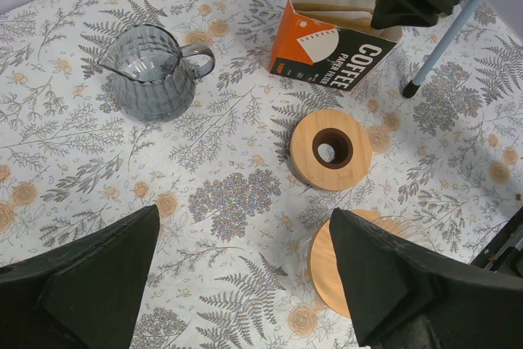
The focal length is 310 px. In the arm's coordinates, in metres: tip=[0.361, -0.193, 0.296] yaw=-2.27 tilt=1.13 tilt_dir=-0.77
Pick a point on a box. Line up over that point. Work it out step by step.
Box: pixel (327, 51)
Going straight down, the gripper lands at: (214, 243)
Error right in the image ≈ 0.137 m
Error up in the image ≈ 0.246 m
Image right, in the arm's axes = (cos(yaw), sin(yaw)) = (cos(-2.27), sin(-2.27)) = (-0.644, -0.765)
Image up, in the arm's axes = (-sin(yaw), cos(yaw)) = (0.765, -0.644)
Move = error right × image right + error up × image up = 0.137 × (-0.644, -0.765) + 0.246 × (0.765, -0.644) = (0.100, -0.263) m
New position = tip + move = (0.361, -0.193) + (0.100, -0.263) = (0.461, -0.456) m
Distance to move = √(0.100² + (-0.263)²) = 0.281 m
Already lined up (within 0.02 m)? 0.281 ≥ 0.02, so no
